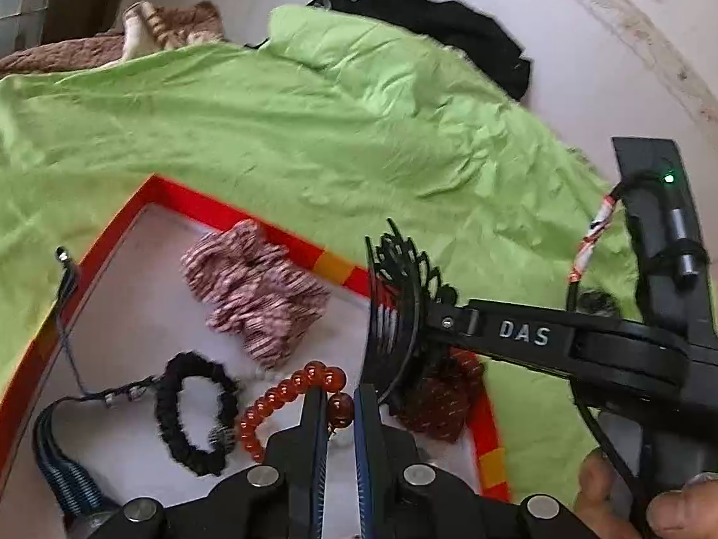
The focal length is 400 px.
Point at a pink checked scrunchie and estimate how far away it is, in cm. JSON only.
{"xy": [267, 300], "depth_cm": 20.1}
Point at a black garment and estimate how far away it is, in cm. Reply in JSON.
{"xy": [400, 2], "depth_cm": 55.7}
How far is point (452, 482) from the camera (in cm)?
7.6
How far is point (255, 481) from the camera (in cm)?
7.3
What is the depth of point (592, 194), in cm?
55.8
